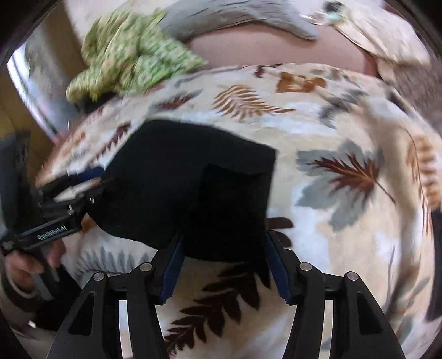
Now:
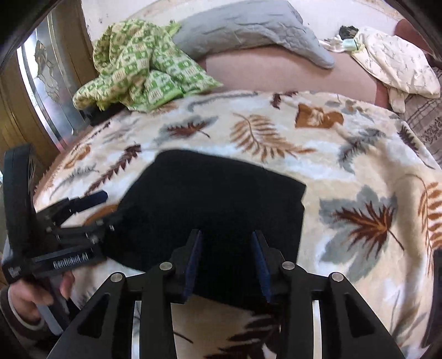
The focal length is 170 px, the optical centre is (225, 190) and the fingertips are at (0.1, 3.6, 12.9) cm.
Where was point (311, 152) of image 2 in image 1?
[290, 111]
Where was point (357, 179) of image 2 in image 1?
[338, 133]
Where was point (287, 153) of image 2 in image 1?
[265, 112]
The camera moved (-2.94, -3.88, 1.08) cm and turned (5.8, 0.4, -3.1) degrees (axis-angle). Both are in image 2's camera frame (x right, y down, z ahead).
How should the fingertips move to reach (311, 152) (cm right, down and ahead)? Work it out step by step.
Same point in image 1: (290, 111)
Lens distortion: large, but it mostly cancels out here
Corrected for the turn = (290, 111) rotated by (-5.8, -0.4, 3.1) degrees = (290, 135)
Parallax in x = 290 - 311 = -21 px
Pixels from centre = 290 - 225 = 65 px
Depth = (focal length * move right - pixels from centre * move ahead) / parallax = (170 * (-2.94) - 65 * 1.08) / (-21) = (-499.8 - 70.2) / (-21) = -570 / (-21) = 27.1 cm
Right of the camera ≈ 15.4 cm
Down from the camera ≈ -6.9 cm
Offset = (right, down, depth) - fingertips = (15.4, -6.9, 27.1) - (0.1, 3.6, 12.9) = (15.3, -10.5, 14.2) cm
If I closed now, would that point be between the fingertips? no
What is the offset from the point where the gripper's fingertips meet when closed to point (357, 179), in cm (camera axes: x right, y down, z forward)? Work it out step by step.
Same point in image 1: (338, 133)
Lens distortion: too large to triangulate
Depth ≈ 20.7 cm
Right of the camera ≈ 20.6 cm
Down from the camera ≈ -1.7 cm
Offset = (right, down, depth) - fingertips = (20.6, -1.7, 20.7) - (0.1, 3.6, 12.9) = (20.5, -5.3, 7.8) cm
If I closed now, would that point be between the fingertips? no
